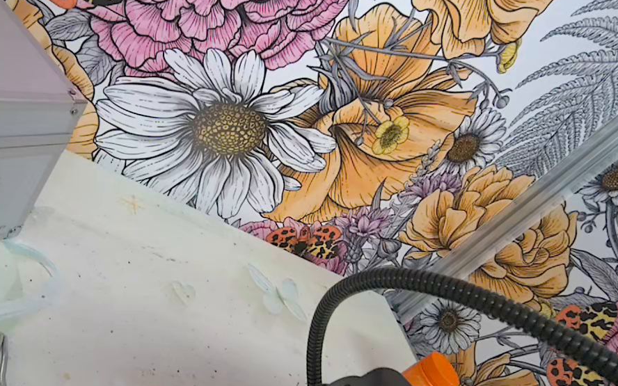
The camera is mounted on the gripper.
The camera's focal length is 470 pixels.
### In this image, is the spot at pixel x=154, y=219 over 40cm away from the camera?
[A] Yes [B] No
[A] Yes

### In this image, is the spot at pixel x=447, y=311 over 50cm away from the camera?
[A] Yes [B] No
[A] Yes

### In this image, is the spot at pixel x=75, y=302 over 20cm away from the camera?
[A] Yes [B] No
[A] Yes

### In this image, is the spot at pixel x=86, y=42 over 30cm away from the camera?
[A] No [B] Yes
[B] Yes

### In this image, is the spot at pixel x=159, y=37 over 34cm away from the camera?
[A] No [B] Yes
[B] Yes

